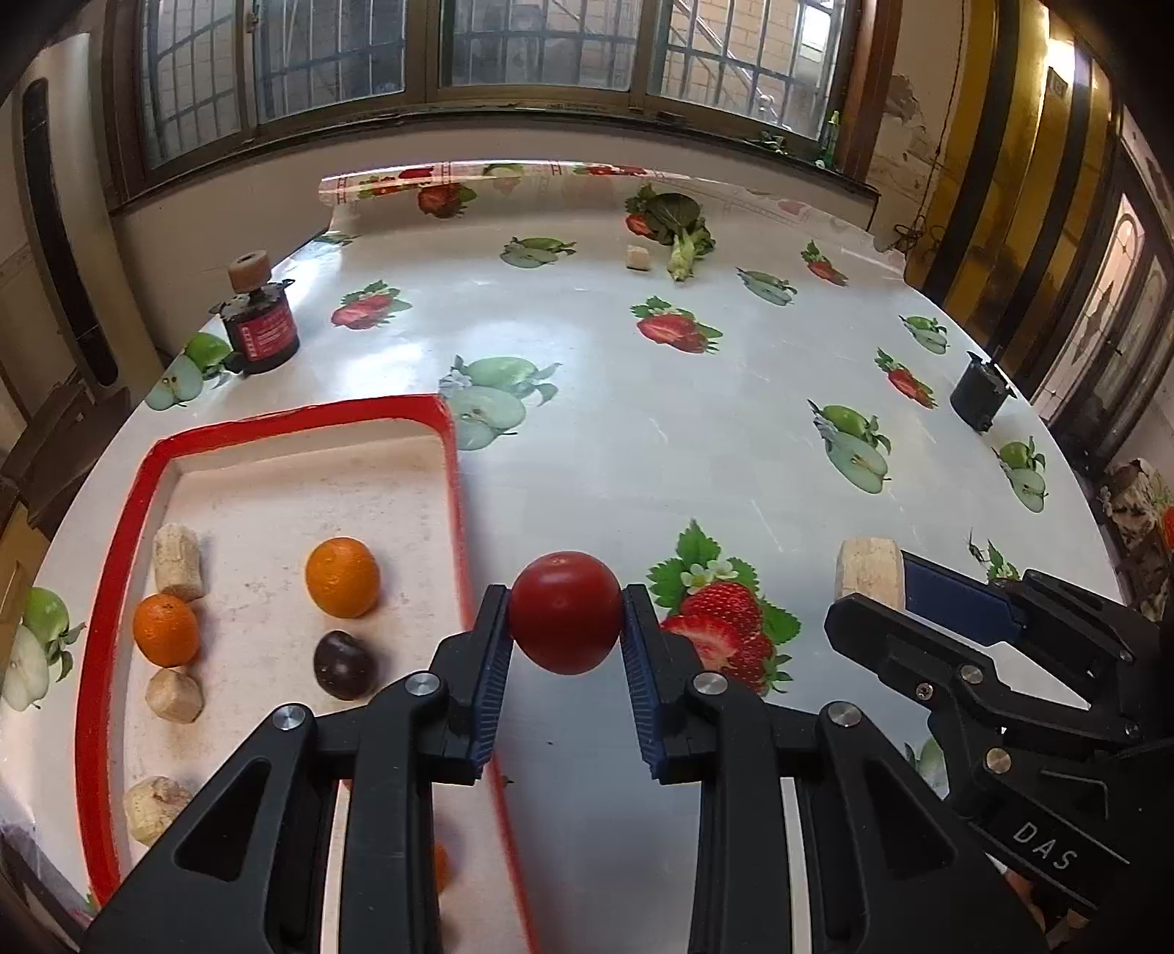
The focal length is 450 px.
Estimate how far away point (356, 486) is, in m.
0.228
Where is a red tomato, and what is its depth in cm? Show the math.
Position in the image: (564, 601)
Edge pixels: (509, 613), (622, 613)
Span in the image = 622 - 509 = 113 px
Physical span ≈ 2.9 cm
Distance = focal length · physical span / span in the image = 450 · 2.9 / 113 = 11.5 cm
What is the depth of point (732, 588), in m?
0.208
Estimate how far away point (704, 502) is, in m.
0.241
